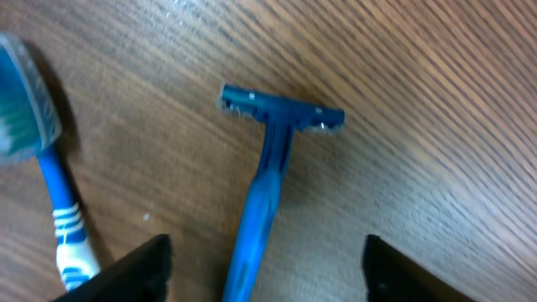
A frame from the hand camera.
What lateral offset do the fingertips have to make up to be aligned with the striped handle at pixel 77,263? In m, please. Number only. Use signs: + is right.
-0.071
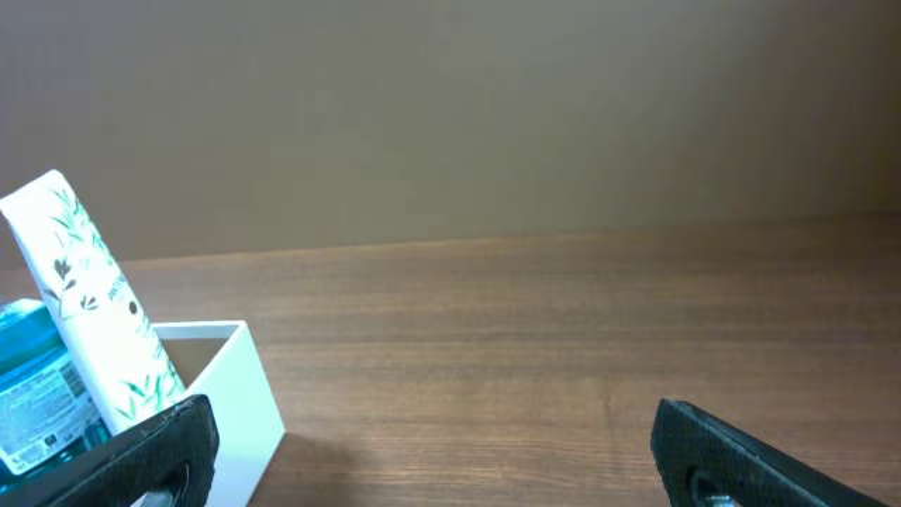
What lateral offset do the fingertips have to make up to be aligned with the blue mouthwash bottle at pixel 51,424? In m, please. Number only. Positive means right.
-0.252
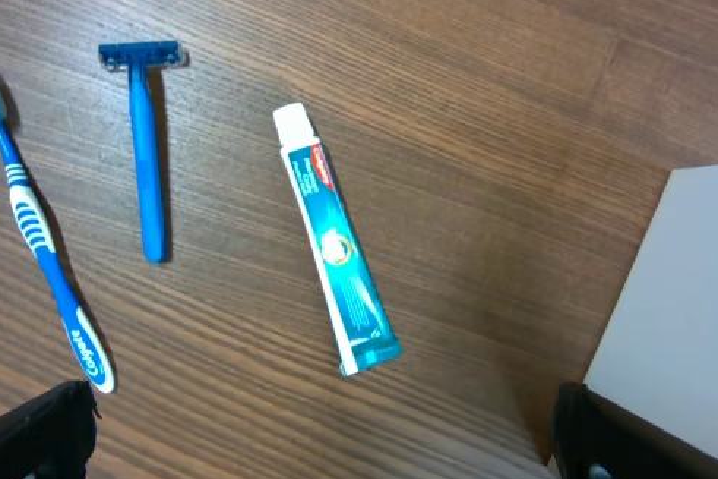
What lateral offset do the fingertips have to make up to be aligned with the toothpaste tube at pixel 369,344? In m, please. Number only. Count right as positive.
0.024
